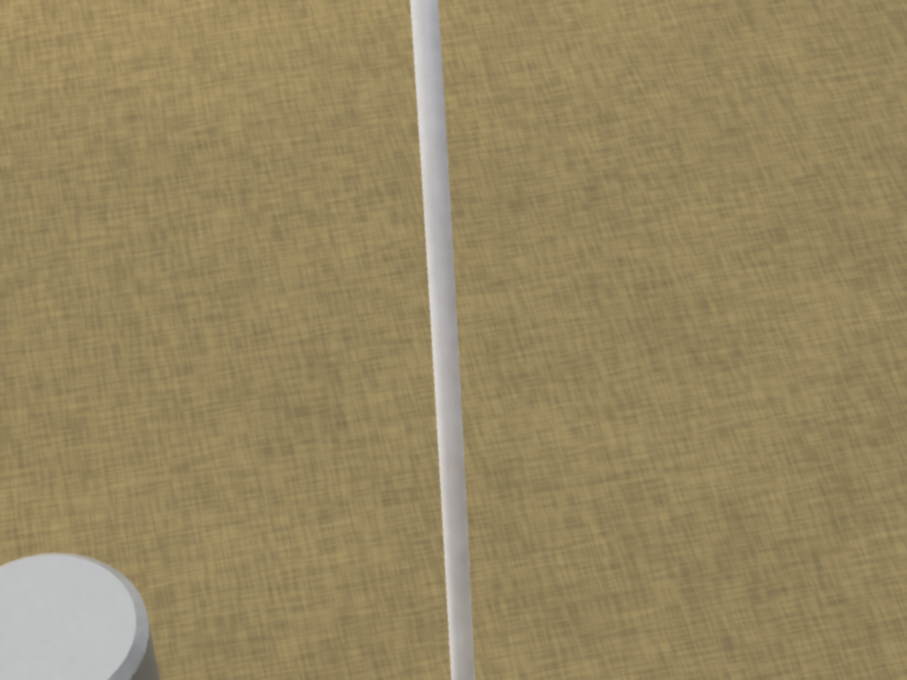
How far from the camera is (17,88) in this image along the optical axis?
1.284 m

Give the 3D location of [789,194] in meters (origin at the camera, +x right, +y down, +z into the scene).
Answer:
(0.156, -0.068, 1.221)

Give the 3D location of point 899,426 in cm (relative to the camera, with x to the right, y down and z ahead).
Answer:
(19.1, 3.7, 112.7)

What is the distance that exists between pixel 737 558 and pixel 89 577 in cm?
28.2

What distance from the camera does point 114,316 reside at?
3.878ft

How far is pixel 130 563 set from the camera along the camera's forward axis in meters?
1.089

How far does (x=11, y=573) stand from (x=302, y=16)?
0.447 m

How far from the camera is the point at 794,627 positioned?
1059mm

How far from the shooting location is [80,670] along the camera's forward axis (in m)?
0.921

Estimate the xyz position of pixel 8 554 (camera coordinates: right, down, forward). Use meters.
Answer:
(-0.185, 0.089, 1.094)

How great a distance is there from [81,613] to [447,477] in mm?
230

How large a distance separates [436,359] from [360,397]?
16.32 inches

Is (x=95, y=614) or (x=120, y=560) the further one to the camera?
(x=120, y=560)

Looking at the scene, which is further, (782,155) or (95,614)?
(782,155)

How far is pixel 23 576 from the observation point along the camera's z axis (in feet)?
3.114

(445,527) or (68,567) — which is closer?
(445,527)

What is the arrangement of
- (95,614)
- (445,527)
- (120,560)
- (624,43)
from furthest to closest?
(624,43) > (120,560) > (95,614) > (445,527)

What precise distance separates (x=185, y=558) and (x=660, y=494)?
200 mm

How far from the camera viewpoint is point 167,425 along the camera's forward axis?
113.9 cm

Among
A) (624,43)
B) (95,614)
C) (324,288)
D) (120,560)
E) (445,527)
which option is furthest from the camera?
(624,43)

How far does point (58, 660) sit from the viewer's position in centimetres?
92.4

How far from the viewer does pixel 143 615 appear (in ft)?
3.081
